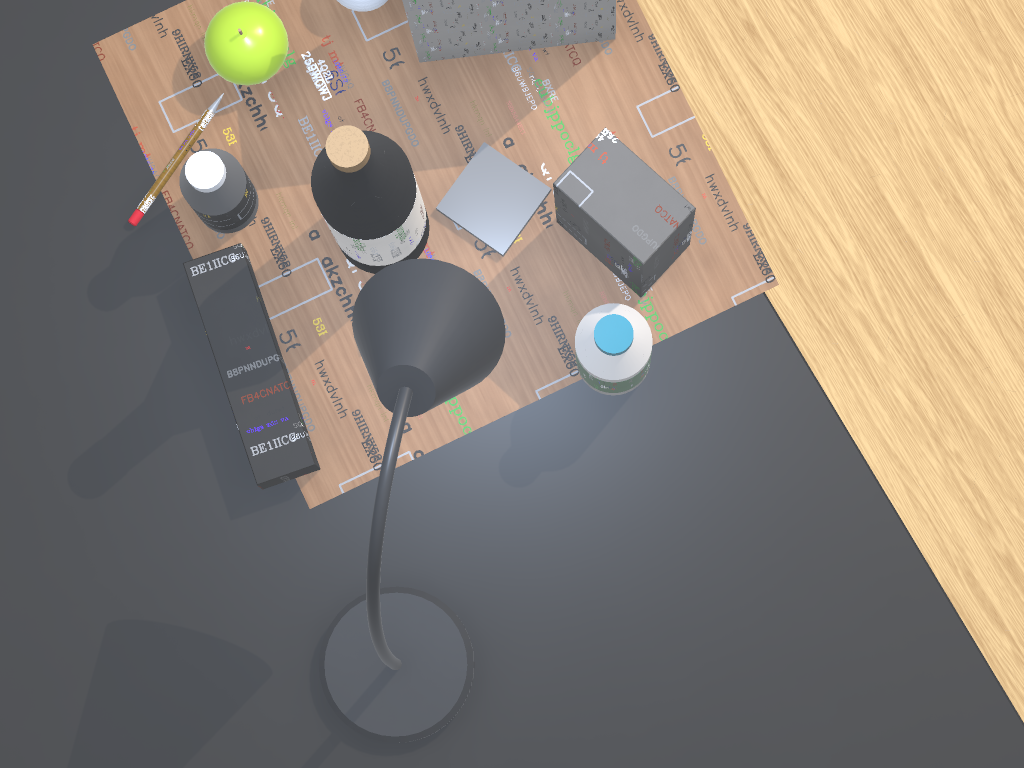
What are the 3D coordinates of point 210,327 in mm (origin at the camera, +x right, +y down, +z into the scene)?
(-239, -45, 2122)

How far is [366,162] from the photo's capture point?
1880 millimetres

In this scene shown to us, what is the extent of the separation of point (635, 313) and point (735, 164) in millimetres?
918

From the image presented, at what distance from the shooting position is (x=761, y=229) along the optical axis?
9.603 feet

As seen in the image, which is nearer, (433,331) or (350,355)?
(433,331)

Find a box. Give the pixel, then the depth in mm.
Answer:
(623, 212), 2005 mm

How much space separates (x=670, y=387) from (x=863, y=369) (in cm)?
80.4

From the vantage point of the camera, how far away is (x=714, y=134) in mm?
2943

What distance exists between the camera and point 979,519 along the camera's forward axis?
2877 mm

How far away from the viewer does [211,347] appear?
83.48 inches

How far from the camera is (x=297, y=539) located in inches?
84.04

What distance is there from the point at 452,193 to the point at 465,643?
362mm

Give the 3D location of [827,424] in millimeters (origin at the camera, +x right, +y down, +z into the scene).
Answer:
(252, 32, 2132)

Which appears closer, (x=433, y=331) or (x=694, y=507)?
(x=433, y=331)

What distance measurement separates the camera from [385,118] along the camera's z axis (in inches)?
85.72

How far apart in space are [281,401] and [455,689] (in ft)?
0.869

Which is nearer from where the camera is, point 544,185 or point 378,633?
point 378,633

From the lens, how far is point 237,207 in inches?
82.72
